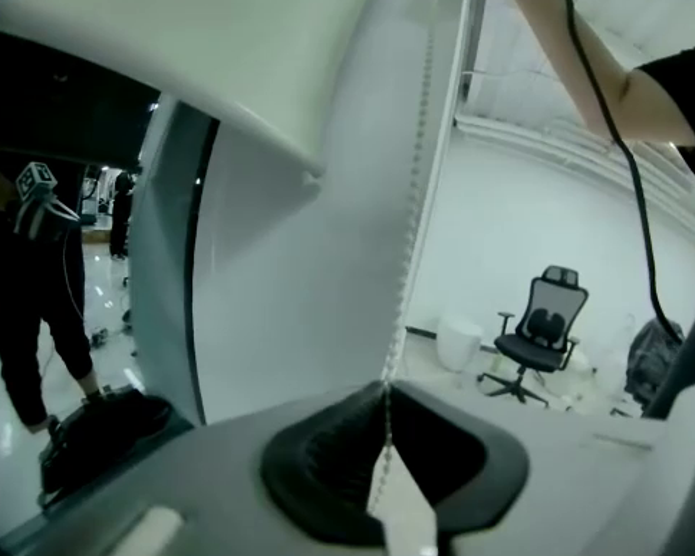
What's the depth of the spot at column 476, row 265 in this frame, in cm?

Around 218.1 centimetres.

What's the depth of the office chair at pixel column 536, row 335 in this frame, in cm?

Around 143.5 centimetres.

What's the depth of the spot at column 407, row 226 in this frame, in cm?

Around 21.0 centimetres.

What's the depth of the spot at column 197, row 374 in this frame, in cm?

Around 36.0 centimetres.

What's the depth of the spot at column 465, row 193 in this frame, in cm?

Around 210.7 centimetres.

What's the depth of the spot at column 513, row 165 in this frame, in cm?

Around 188.8 centimetres.

